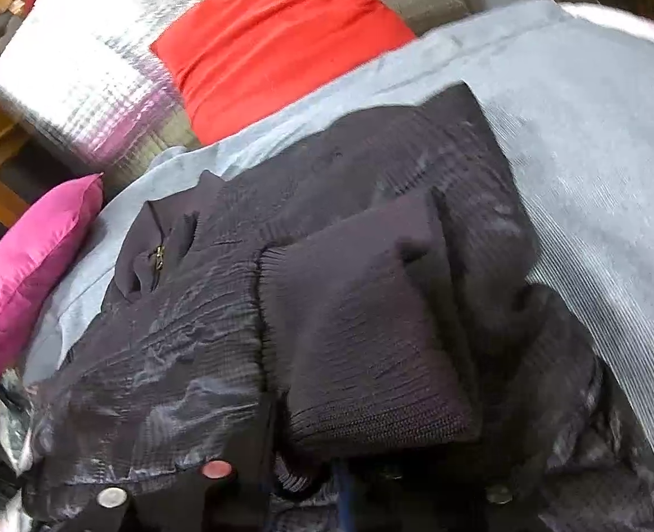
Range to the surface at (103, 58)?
55.1 cm.
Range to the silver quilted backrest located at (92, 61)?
54.6 cm.
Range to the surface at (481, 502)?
5.7 cm.
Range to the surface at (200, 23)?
49.8 cm.
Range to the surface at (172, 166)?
42.4 cm.
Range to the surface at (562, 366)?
7.4 cm.
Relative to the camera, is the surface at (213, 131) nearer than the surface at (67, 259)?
Nope.
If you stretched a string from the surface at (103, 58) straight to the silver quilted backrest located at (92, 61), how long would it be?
2.9 cm.
